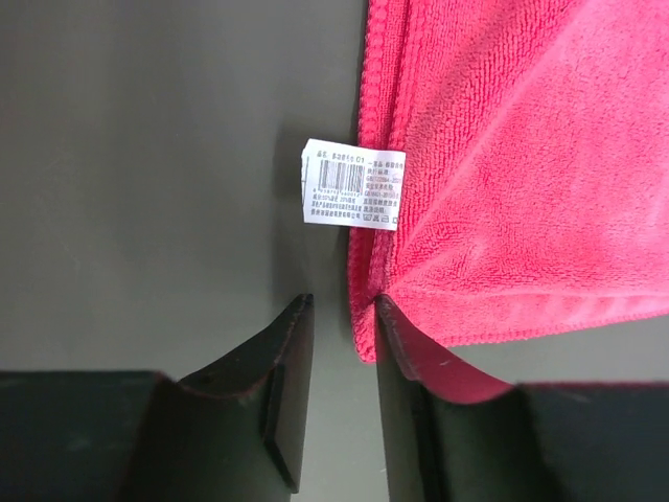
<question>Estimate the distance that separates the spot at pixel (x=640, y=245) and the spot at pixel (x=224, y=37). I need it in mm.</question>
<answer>192</answer>
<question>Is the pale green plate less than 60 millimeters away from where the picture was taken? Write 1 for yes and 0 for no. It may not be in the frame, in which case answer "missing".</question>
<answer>missing</answer>
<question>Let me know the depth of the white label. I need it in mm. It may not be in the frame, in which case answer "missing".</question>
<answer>132</answer>
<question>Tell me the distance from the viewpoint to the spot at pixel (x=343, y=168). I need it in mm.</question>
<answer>130</answer>
